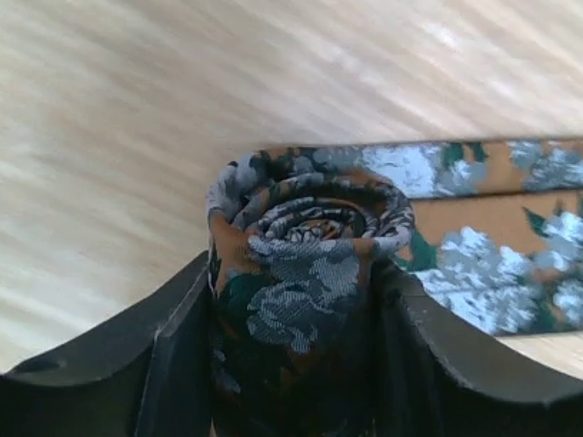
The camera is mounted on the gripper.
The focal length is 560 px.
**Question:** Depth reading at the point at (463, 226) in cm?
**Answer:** The point at (463, 226) sits about 19.1 centimetres away.

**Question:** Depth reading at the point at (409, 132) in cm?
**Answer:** The point at (409, 132) sits about 18.0 centimetres away.

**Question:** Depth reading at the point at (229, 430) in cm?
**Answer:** The point at (229, 430) sits about 11.9 centimetres away.

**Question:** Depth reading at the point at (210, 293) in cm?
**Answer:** The point at (210, 293) sits about 12.1 centimetres away.

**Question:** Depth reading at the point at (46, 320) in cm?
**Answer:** The point at (46, 320) sits about 16.9 centimetres away.

